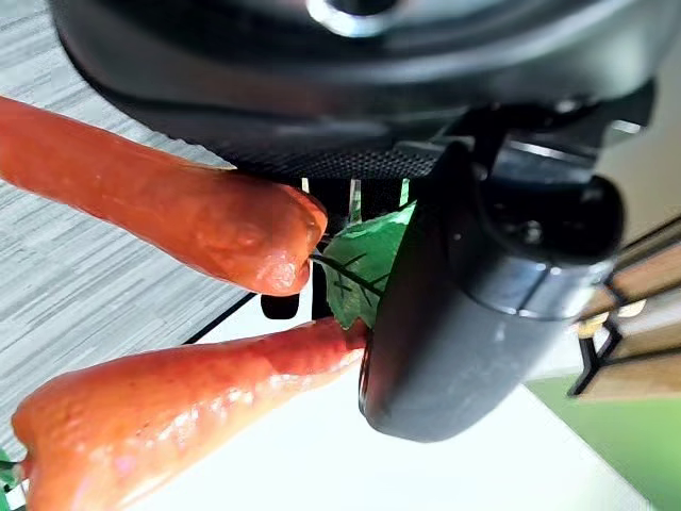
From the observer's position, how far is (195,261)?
0.096m

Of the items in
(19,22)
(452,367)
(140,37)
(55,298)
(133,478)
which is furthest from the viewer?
(55,298)

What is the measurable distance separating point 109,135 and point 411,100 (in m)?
0.105

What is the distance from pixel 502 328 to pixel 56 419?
12.7cm

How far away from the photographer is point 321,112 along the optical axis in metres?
0.052

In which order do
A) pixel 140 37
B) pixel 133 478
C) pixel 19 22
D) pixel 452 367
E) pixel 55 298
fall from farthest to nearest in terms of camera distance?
pixel 55 298 > pixel 19 22 > pixel 133 478 > pixel 452 367 > pixel 140 37

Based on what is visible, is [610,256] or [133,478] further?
[133,478]

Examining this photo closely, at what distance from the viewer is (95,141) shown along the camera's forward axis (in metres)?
0.103

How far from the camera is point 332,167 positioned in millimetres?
74

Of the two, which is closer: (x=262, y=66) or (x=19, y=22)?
(x=262, y=66)

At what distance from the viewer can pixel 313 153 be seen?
6.6cm

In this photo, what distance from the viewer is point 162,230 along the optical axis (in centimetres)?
9.1

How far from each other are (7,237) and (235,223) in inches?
43.03

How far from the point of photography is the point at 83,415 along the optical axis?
9.7cm

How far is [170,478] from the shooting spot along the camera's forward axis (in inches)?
4.12

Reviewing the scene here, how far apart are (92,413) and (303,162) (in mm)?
100

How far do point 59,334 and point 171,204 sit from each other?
4.860 feet

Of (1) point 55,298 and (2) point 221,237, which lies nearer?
(2) point 221,237

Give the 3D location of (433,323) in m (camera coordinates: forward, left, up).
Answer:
(0.067, -0.016, -0.011)

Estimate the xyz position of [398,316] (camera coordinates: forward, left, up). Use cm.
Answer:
(7.7, -1.0, -1.1)

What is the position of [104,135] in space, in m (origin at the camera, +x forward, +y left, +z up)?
(0.104, 0.081, 0.043)

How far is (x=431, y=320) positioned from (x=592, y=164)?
4.0 cm

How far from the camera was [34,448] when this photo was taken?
0.092 m
